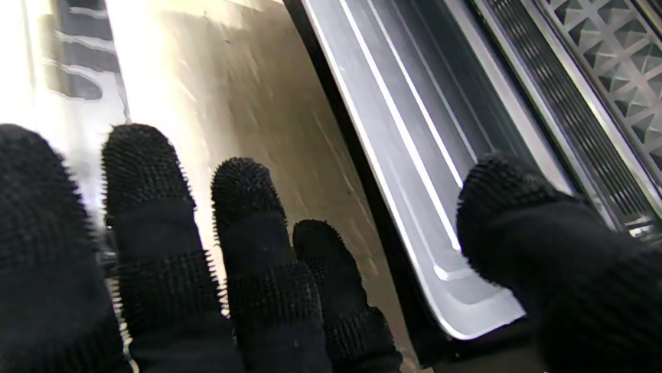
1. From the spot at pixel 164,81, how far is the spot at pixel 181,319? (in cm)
14.4 cm.
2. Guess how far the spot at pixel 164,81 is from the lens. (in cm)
19.4 cm.
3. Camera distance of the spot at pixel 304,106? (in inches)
9.7 in.
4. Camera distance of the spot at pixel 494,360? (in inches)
6.4 in.
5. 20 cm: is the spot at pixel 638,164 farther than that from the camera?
Yes.
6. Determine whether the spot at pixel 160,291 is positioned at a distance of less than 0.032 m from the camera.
No.
